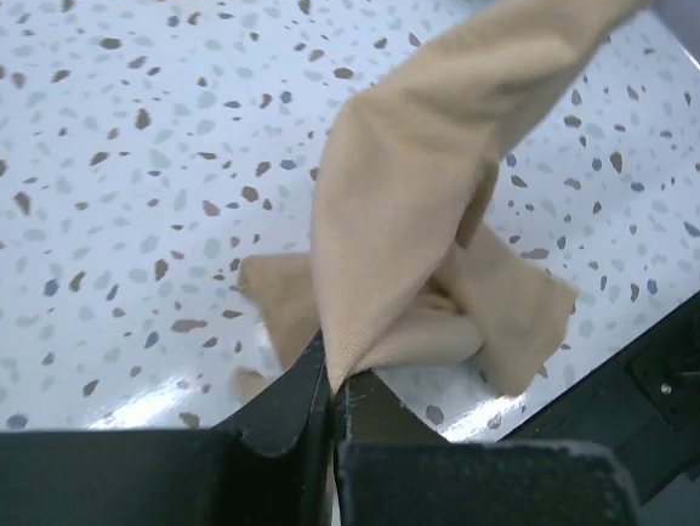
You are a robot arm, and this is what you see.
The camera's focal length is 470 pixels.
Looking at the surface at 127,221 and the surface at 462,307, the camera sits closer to the surface at 462,307.
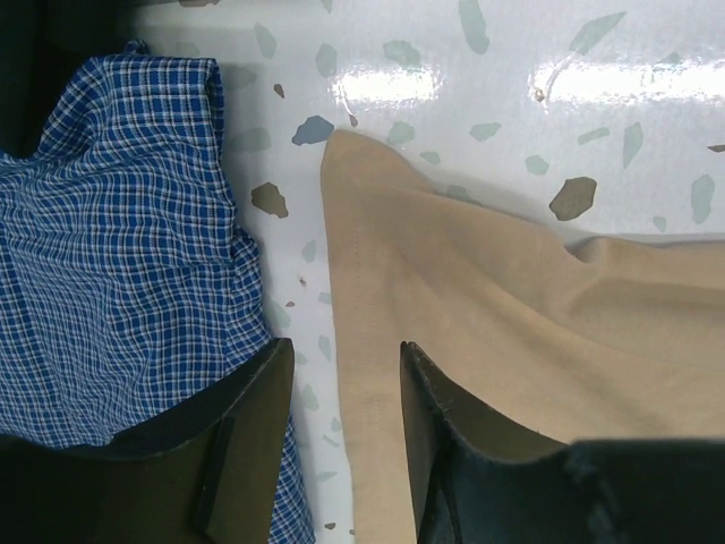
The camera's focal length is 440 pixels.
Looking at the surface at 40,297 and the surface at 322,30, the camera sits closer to the surface at 322,30.
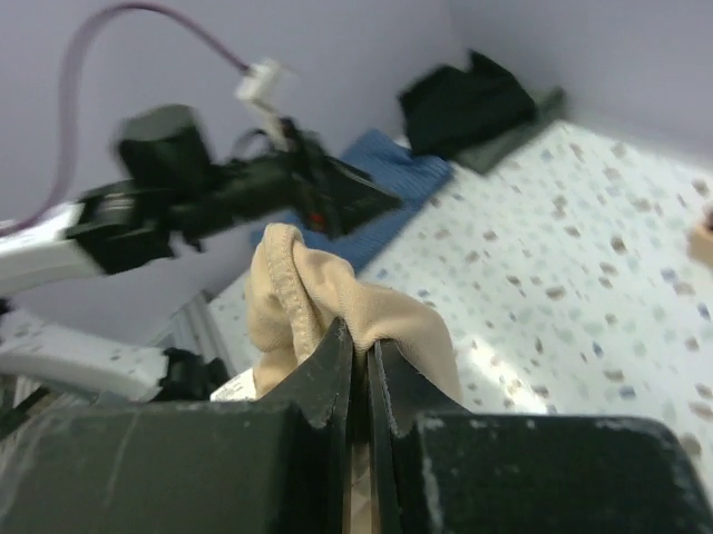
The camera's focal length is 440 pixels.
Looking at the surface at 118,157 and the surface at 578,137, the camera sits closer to the surface at 118,157.
